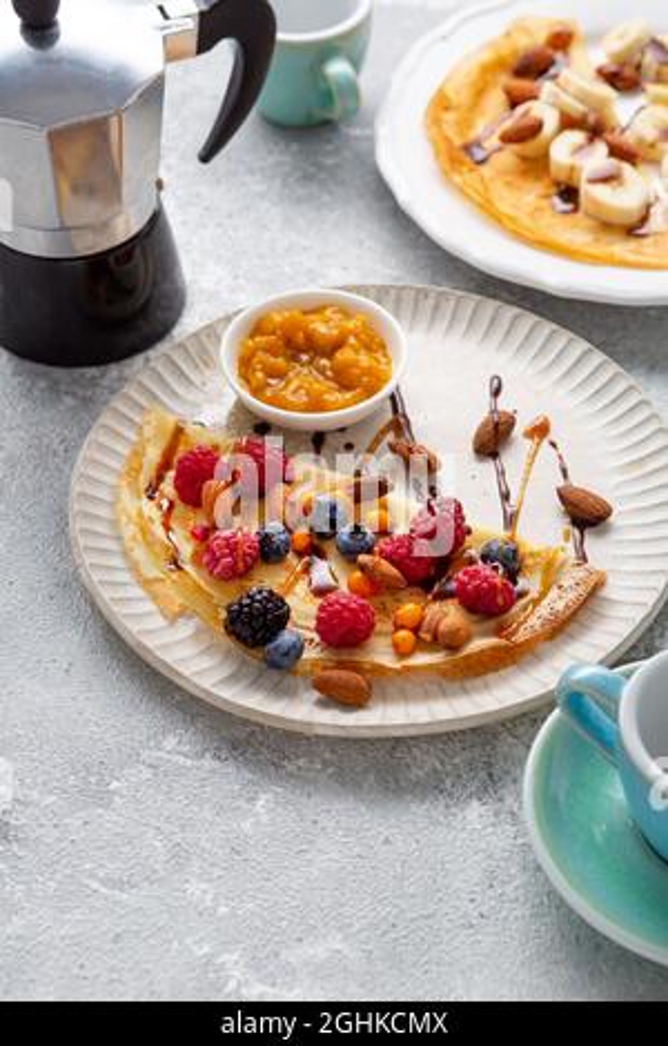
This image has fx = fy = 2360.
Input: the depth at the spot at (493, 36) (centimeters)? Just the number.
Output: 116.1
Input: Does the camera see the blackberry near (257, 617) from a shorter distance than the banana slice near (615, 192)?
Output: yep
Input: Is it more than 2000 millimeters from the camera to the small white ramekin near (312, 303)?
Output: nope
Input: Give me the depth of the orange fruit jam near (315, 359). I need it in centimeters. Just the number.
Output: 99.9
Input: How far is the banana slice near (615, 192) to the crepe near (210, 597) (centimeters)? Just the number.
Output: 29.6
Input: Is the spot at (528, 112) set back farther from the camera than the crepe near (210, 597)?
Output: yep
